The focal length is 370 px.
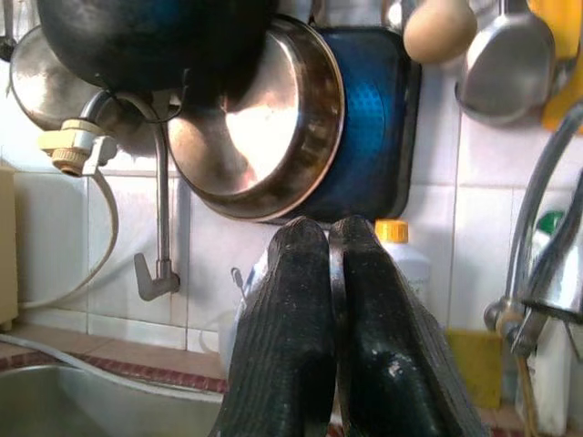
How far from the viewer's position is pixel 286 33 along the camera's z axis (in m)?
0.44

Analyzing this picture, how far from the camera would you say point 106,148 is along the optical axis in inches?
14.83

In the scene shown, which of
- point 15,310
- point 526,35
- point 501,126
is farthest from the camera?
point 15,310

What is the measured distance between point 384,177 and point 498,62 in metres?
0.17

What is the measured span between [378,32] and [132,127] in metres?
0.36

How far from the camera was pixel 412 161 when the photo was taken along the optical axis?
468 mm

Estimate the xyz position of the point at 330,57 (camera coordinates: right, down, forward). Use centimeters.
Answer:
(4.7, -18.7, 43.6)

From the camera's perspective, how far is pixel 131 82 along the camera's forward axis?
0.42 m

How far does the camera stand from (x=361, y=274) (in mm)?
68

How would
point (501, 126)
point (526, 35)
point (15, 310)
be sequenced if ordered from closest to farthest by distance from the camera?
point (526, 35)
point (501, 126)
point (15, 310)

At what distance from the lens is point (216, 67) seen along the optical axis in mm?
427

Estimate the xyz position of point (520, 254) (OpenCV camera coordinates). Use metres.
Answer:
(0.271, 0.048, 0.429)

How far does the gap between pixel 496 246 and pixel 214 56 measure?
16.45 inches

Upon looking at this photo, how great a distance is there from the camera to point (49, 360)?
543 mm

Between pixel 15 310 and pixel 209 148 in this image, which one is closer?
pixel 209 148

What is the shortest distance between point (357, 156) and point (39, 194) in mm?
558

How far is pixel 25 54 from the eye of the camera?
482mm

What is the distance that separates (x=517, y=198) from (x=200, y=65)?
42.0 centimetres

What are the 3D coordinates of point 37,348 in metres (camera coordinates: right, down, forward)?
(-0.387, 0.205, 0.558)

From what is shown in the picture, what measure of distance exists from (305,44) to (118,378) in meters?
0.50

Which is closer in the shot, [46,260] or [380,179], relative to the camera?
[380,179]

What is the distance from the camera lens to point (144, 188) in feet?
1.93
